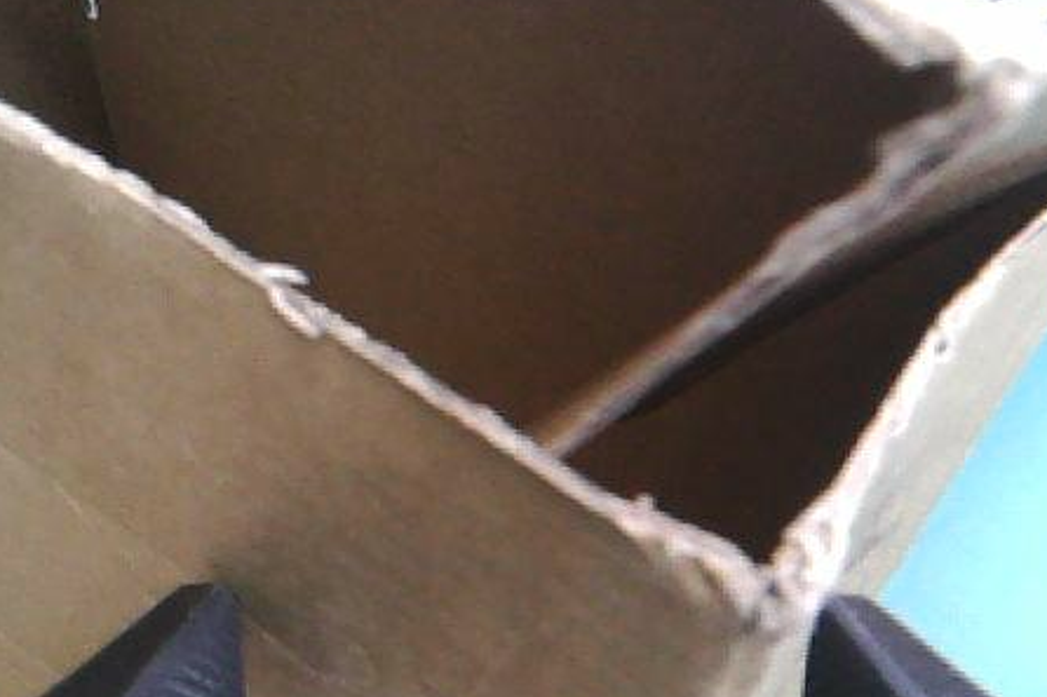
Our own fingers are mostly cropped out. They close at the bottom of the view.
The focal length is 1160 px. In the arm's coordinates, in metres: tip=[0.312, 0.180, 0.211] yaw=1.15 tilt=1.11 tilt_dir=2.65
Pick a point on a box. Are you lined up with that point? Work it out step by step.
Box: pixel (463, 512)
Spot straight below the gripper: (524, 670)
Error right in the picture ≈ -0.010 m
Error up in the picture ≈ 0.002 m
Picture right, in the arm's axes = (cos(yaw), sin(yaw)) = (cos(1.15), sin(1.15)) = (0.408, 0.913)
Picture up, in the arm's axes = (-sin(yaw), cos(yaw)) = (-0.913, 0.408)
Move = error right × picture right + error up × picture up = -0.010 × (0.408, 0.913) + 0.002 × (-0.913, 0.408) = (-0.006, -0.008) m
Target = tip + move = (0.312, 0.180) + (-0.006, -0.008) = (0.306, 0.172) m
Distance to move = √((-0.006)² + (-0.008)²) = 0.010 m
Lined up (within 0.02 m)? 0.010 < 0.02, so yes
